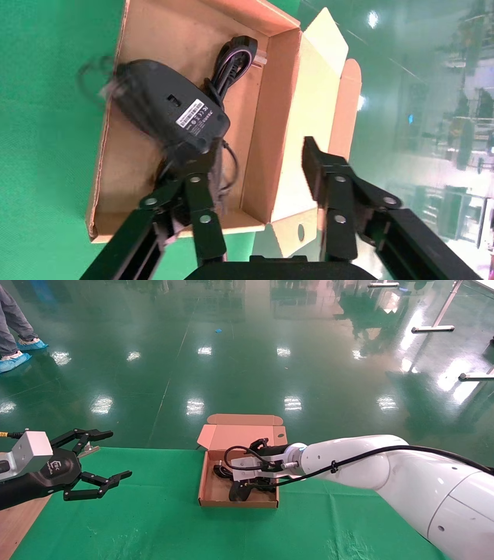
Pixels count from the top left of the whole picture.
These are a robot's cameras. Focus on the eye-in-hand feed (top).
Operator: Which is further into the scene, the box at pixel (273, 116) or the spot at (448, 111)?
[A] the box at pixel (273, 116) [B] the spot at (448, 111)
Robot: B
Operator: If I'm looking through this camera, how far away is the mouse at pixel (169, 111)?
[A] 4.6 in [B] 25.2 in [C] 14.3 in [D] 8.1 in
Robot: D
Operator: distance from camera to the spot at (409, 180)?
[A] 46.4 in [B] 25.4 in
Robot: B
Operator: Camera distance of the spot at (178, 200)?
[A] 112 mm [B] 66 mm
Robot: A
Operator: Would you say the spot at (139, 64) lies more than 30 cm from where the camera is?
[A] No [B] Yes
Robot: A
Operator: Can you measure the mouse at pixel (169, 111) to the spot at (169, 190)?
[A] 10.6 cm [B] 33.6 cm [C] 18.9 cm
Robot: A
